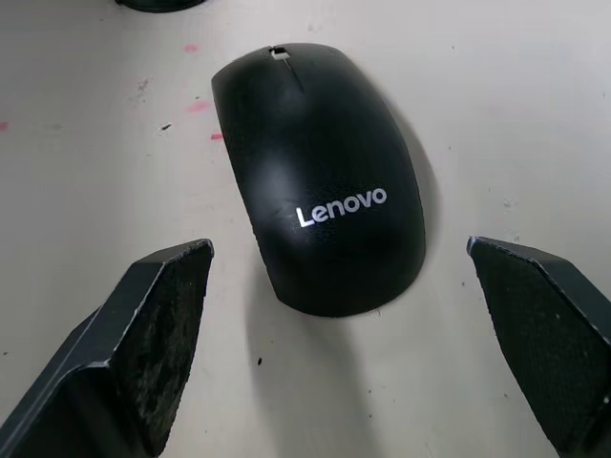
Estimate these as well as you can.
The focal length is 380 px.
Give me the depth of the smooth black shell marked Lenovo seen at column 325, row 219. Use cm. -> 10.1 cm
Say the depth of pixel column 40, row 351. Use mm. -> 111 mm
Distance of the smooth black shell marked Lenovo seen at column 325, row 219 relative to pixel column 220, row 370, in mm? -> 52 mm
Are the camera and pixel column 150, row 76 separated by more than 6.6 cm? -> yes
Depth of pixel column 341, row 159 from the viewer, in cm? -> 10.6 cm
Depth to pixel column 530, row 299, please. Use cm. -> 7.3 cm
